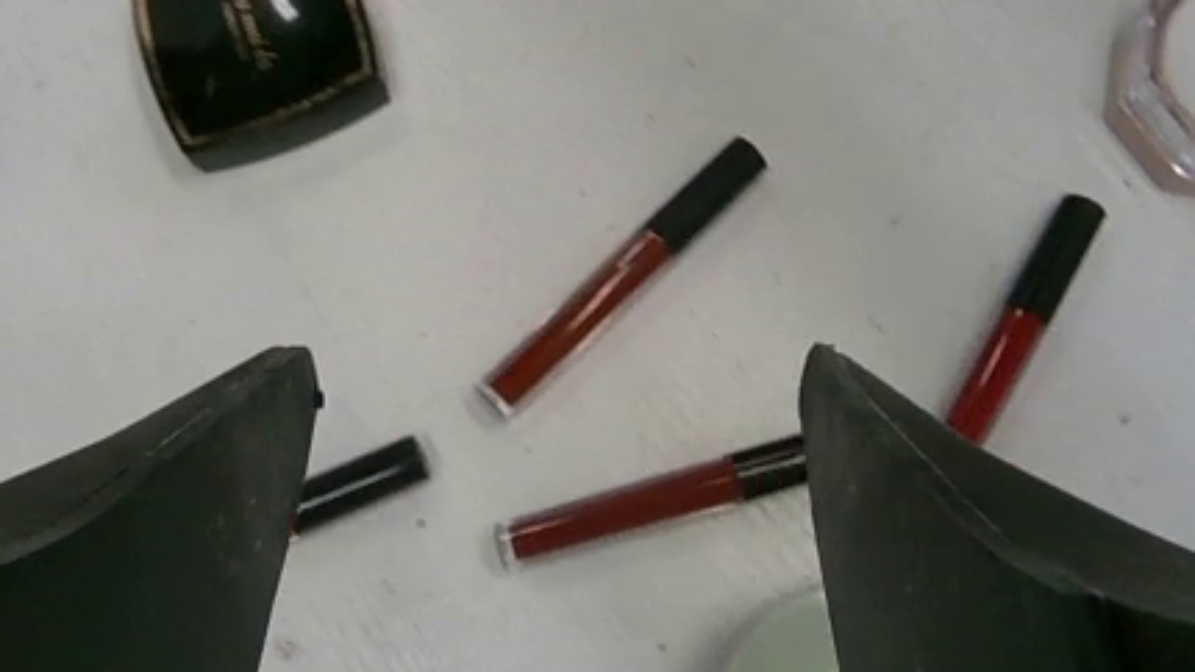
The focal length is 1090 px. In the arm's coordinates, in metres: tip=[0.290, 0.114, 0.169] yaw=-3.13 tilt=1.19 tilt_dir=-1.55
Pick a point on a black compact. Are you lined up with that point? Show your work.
Black compact: at (257, 45)
Going straight down, the gripper lands at: (590, 490)
Offset right in the picture ≈ -0.099 m
Offset up in the picture ≈ 0.125 m
Picture right, in the arm's axes = (cos(yaw), sin(yaw)) = (cos(-3.13), sin(-3.13)) = (-1.000, -0.012)
Picture up, in the arm's axes = (-sin(yaw), cos(yaw)) = (0.012, -1.000)
Move = offset right · picture right + offset up · picture up = -0.099 · (-1.000, -0.012) + 0.125 · (0.012, -1.000) = (0.101, -0.124) m
Target = tip + move = (0.290, 0.114) + (0.101, -0.124) = (0.391, -0.010) m
Length of the move = √(0.101² + (-0.124)²) = 0.160 m
Lined up (within 0.02 m)? 0.160 ≥ 0.02, so no
